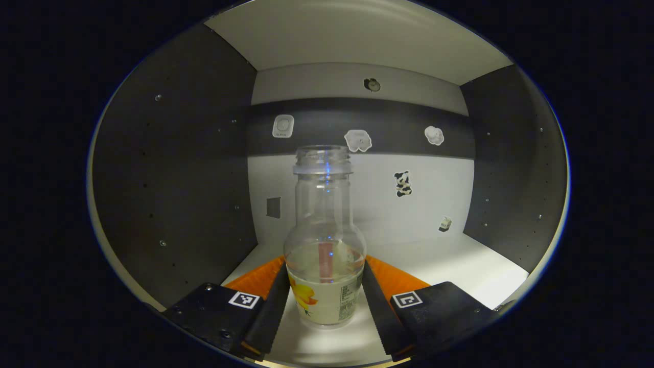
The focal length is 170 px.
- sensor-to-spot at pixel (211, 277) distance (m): 0.14
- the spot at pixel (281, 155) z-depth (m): 0.28
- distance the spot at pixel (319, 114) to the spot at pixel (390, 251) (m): 0.32
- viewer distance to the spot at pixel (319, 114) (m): 0.26
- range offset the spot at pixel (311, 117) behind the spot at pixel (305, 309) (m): 0.16
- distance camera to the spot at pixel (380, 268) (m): 0.11
